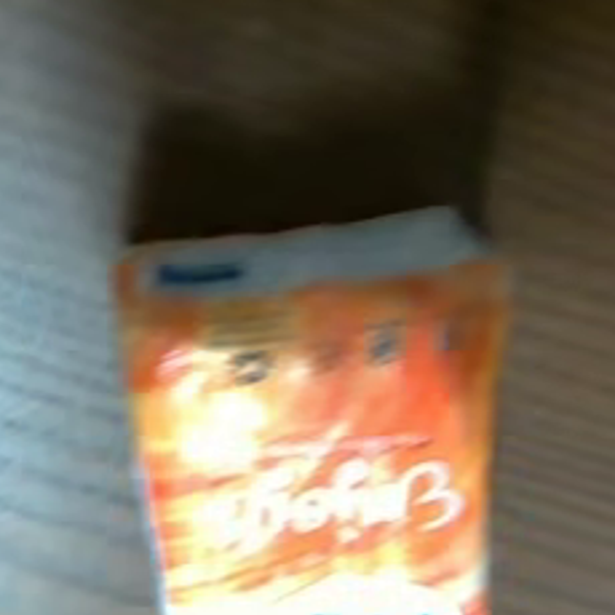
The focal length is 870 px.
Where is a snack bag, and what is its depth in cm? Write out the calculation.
Location: (308, 335)
Endpoints: (142, 472), (490, 429)
Span in pixels = √((490 − 142)² + (472 − 429)²) = 351 px
Actual span ≈ 5.5 cm
Distance = focal length × actual span / span in pixels = 870 × 5.5 / 351 = 13.6 cm
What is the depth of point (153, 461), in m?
0.13
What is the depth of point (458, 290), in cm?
13.0
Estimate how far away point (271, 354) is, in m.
0.13
